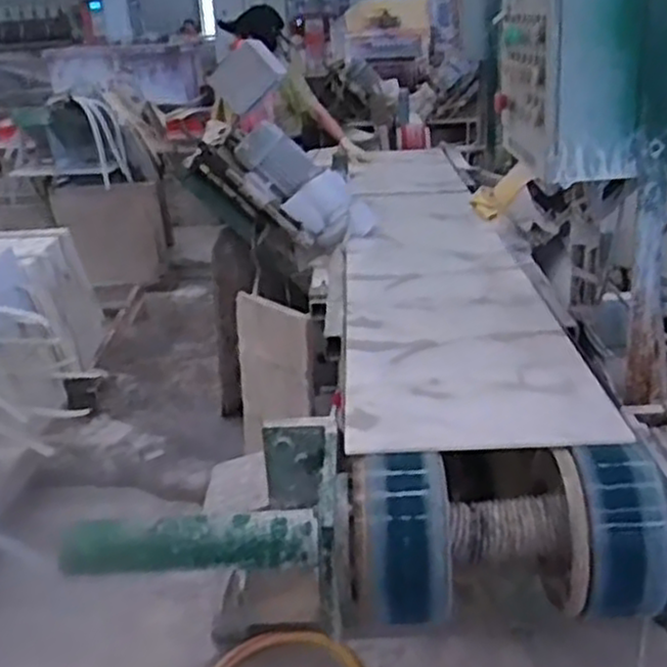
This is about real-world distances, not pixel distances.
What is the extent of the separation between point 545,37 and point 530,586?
1.152m

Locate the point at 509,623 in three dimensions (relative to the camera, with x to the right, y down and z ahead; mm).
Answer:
(401, 657, 1751)

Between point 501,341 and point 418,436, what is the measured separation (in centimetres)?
42.8

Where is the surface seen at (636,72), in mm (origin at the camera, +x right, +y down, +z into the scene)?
(478, -411, 1213)

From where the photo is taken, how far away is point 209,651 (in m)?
1.852

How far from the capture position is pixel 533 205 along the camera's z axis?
7.568 ft

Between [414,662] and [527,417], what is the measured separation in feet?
2.624

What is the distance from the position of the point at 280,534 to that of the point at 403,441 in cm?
24.1

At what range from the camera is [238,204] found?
2.408 metres

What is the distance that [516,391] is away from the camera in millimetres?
1380

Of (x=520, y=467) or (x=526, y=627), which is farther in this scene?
(x=526, y=627)

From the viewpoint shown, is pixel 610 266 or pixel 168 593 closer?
pixel 610 266

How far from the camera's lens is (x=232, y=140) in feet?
7.489

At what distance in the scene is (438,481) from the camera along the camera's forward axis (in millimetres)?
1173

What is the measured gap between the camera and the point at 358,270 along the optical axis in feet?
6.879

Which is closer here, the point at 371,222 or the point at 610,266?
the point at 610,266

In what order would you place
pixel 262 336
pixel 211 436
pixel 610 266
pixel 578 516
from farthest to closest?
pixel 211 436, pixel 262 336, pixel 610 266, pixel 578 516

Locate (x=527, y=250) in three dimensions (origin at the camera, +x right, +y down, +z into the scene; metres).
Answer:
(0.587, -0.251, 2.338)

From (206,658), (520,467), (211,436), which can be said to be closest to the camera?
(520,467)

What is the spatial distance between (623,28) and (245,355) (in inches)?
50.40

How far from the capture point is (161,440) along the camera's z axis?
2876 millimetres

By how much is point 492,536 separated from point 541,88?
28.44 inches

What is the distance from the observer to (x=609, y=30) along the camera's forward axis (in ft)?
3.880
